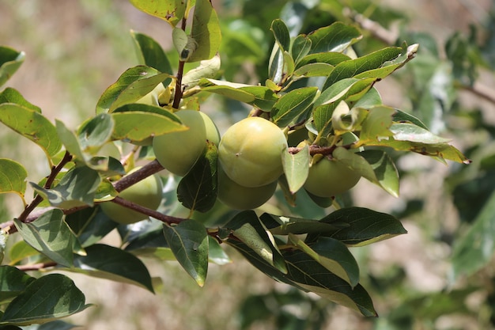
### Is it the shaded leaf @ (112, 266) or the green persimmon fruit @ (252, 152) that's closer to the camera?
The green persimmon fruit

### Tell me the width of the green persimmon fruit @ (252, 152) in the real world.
56 mm

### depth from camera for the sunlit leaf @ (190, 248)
739 mm

